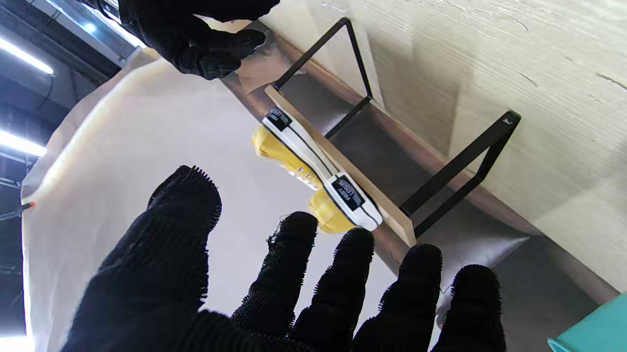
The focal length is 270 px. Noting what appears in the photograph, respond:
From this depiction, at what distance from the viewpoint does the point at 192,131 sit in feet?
2.354

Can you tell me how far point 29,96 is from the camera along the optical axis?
2589 mm

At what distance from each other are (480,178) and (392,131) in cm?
19.6

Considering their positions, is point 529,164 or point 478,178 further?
point 478,178

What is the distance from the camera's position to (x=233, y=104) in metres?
0.715

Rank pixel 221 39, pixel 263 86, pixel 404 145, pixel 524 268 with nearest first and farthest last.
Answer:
pixel 221 39 < pixel 524 268 < pixel 404 145 < pixel 263 86

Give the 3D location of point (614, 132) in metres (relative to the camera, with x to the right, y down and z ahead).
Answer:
(0.232, -0.041, 0.197)

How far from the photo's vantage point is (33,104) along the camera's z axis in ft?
8.591

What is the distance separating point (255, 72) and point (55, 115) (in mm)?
3236

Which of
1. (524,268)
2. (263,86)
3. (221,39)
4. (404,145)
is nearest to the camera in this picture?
(221,39)

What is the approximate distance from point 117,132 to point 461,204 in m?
0.891

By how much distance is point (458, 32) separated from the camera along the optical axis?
0.826 ft

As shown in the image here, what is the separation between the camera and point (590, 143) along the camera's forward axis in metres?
0.222

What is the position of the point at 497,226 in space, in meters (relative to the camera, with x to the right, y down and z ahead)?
(0.315, 0.065, 0.438)

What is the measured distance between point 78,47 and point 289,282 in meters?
4.015

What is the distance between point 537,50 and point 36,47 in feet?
12.903

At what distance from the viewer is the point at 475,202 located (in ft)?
1.501

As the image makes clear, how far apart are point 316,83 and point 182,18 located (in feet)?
1.496

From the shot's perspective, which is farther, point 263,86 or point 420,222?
point 263,86

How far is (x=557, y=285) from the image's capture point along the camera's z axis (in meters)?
0.382

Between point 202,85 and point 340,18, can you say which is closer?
point 340,18

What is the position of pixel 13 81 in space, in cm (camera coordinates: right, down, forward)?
(-277.6, -99.9, 248.1)

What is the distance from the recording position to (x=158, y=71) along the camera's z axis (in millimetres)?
799
